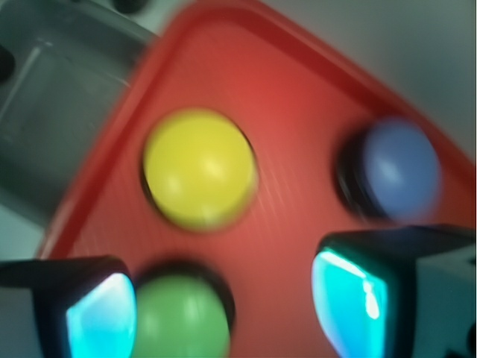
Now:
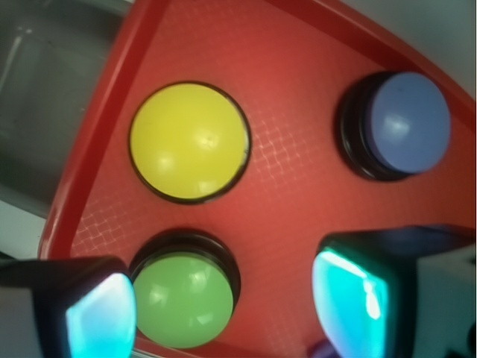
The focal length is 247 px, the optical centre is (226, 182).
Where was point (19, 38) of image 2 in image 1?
[38, 49]
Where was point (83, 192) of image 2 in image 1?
[86, 206]
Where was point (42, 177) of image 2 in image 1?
[43, 187]
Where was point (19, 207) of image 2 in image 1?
[16, 214]
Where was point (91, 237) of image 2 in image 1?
[88, 250]
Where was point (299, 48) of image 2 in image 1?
[305, 94]
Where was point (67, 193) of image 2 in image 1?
[72, 205]
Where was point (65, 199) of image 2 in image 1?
[68, 211]
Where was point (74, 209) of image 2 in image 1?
[75, 222]
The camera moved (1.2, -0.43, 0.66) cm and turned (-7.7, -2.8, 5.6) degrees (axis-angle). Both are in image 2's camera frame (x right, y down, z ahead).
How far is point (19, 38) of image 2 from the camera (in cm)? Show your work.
Match in image 1: (38, 49)
Lens distortion: too large to triangulate
Depth by eye ≈ 20.6 cm
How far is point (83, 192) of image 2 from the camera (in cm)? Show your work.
Match in image 1: (86, 206)
Lens distortion: small
Without the rotation = (86, 206) rotated by (7.7, 2.8, -5.6) degrees = (104, 185)
Shift in x = 104 - 83 = 21 px
Pixels from centre = 104 - 226 = -122 px
Depth = (focal length * move right - pixels from centre * move ahead) / shift = (247 * 1.2 - (-122) * 0.66) / 21 = (296.4 - (-80.52)) / 21 = 376.92 / 21 = 17.9 cm
